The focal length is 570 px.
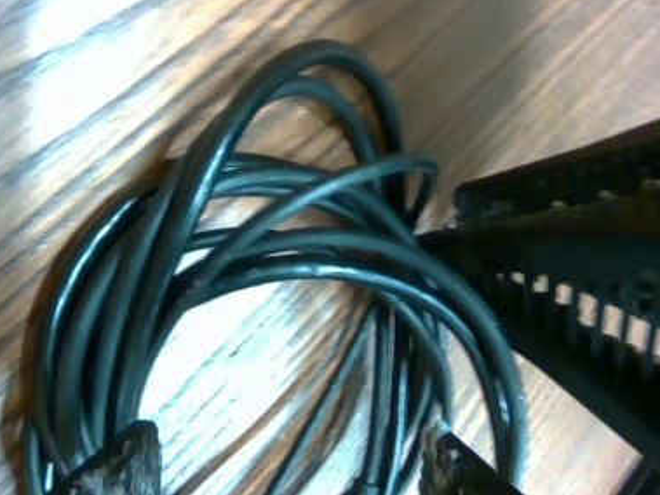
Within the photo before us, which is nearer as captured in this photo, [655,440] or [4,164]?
[4,164]

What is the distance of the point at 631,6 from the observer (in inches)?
7.53

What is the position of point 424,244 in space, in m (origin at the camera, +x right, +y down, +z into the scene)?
(0.023, -0.001, 0.140)

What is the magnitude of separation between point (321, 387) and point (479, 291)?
4.9cm

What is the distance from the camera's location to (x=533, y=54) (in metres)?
0.167

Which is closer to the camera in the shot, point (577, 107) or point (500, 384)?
point (500, 384)

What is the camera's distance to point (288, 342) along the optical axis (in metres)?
0.140

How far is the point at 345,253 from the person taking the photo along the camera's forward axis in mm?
122

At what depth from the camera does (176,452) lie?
12.8 centimetres

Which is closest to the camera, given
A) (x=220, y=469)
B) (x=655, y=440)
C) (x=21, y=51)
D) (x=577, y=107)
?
(x=21, y=51)

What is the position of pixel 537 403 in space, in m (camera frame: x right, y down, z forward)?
(0.085, 0.065, 0.237)

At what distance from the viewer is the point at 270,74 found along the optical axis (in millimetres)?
107

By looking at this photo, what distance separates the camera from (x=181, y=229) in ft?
0.326

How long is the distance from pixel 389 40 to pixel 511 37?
0.046 meters

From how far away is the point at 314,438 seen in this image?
155 millimetres

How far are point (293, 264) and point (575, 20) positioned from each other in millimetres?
123

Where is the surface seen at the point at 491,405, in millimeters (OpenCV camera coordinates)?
(40, 39, 142)

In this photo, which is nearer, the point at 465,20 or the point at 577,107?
the point at 465,20

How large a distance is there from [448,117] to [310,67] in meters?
0.051

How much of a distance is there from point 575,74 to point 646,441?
0.117 meters

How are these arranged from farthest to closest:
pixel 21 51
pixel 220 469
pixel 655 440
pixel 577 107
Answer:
pixel 577 107 → pixel 220 469 → pixel 655 440 → pixel 21 51

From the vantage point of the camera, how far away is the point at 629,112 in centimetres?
21.2
